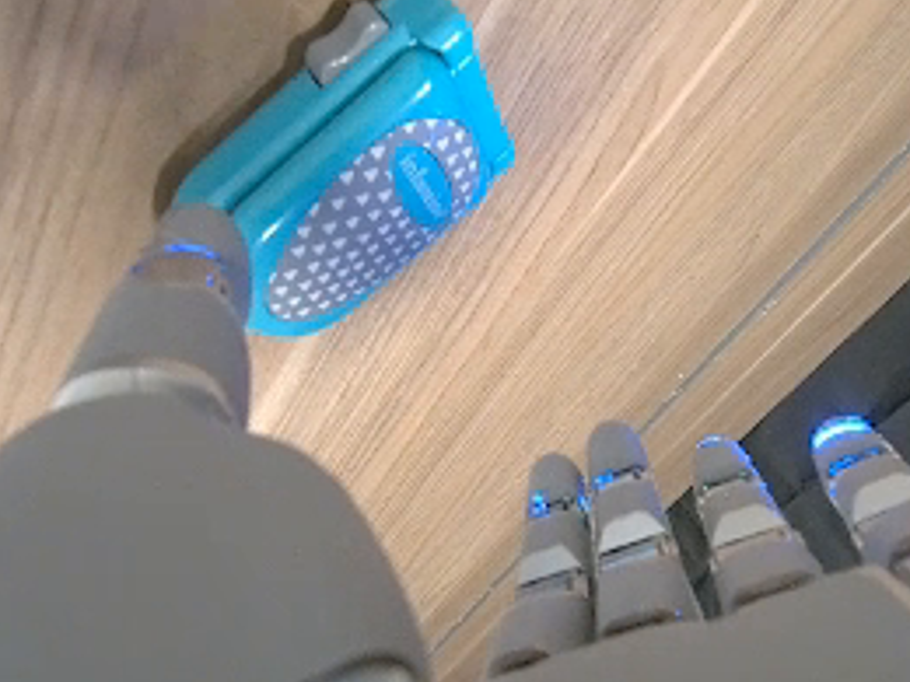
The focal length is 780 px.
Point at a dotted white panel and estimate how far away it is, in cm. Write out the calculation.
Pixel: (348, 239)
Opposite edges: (269, 311), (467, 133)
Span in pixels = √((467 − 269)² + (311 − 133)²) = 266 px
True span ≈ 6.0 cm
Distance from the camera = focal length × true span ÷ span in pixels = 780 × 6.0 ÷ 266 = 17.6 cm
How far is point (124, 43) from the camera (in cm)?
15.4
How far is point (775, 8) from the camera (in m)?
0.268
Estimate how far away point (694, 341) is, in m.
0.480
